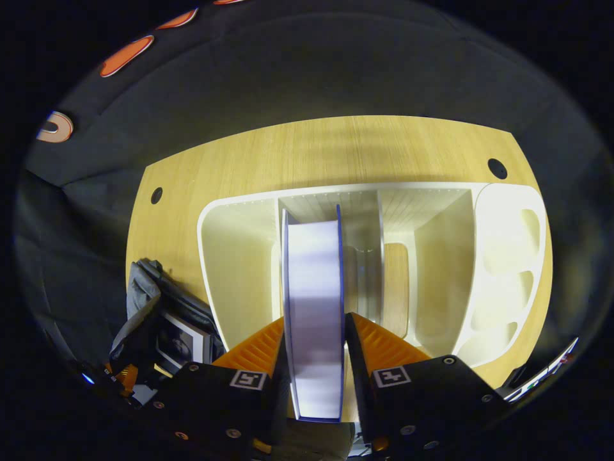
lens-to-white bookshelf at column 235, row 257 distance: 24 cm.
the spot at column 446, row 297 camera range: 18 cm.
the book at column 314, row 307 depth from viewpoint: 12 cm.
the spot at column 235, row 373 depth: 6 cm.
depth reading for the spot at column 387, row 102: 31 cm.
